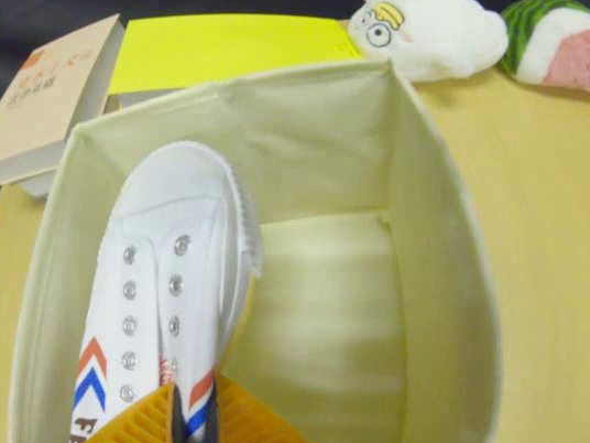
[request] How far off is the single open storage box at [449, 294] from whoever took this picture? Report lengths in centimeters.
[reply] Close to 14.8 cm.
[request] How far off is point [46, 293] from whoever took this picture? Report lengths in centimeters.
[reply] Close to 13.5 cm.
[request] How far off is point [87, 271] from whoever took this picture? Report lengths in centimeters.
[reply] Close to 17.0 cm.
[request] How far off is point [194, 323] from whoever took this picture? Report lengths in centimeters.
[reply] Close to 11.7 cm.
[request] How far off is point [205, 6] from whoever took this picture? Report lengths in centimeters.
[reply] Close to 47.3 cm.
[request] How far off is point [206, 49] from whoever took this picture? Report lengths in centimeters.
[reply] Close to 31.9 cm.
